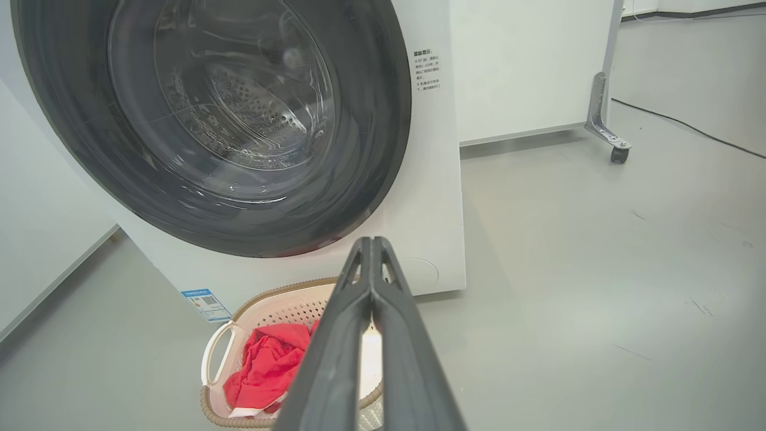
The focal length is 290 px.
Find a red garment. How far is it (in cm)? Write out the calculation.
Location: (256, 385)
Edge pixels: (245, 407), (289, 324)
Apparent size = sqrt((289 - 245)^2 + (407 - 324)^2) = 94 px
Actual size ≈ 14.8 cm
Depth = focal length * actual size / apparent size = 290 * 14.8 / 94 = 45.7 cm
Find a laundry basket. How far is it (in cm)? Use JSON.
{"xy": [291, 304], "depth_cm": 57.0}
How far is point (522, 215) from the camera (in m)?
0.819
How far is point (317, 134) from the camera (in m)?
0.438
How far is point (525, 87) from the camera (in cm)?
93.8
